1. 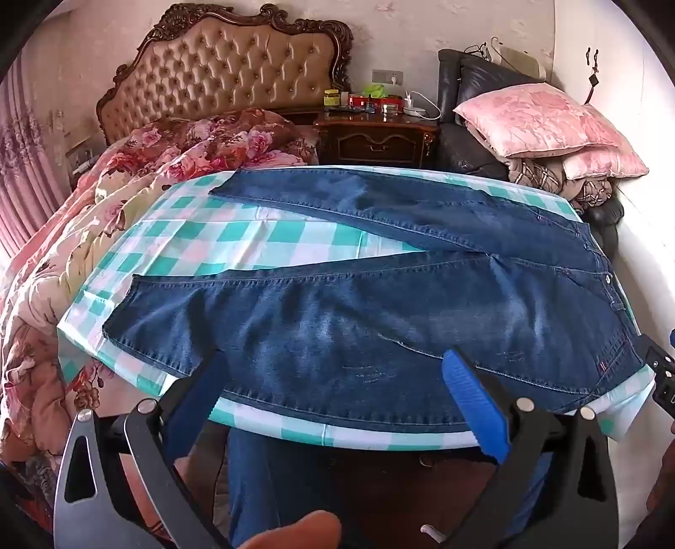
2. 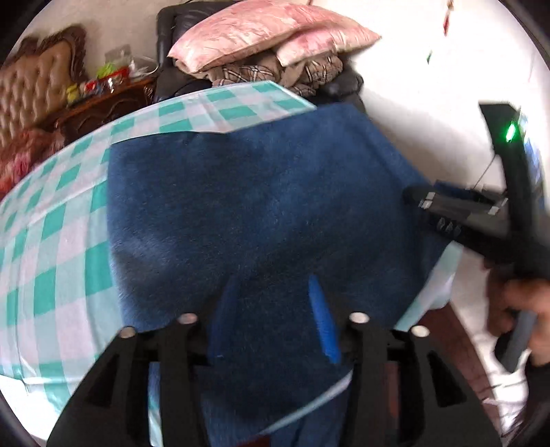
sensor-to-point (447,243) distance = 6.5in
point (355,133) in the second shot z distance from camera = 9.2in
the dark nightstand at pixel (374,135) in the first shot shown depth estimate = 41.5in
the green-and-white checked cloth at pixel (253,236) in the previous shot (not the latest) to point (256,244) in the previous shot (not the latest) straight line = 1.1in
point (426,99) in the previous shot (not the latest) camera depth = 42.9in
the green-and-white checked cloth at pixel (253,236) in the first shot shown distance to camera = 17.9in
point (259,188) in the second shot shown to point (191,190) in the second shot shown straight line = 2.5in
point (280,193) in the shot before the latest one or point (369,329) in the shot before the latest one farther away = point (280,193) in the shot before the latest one
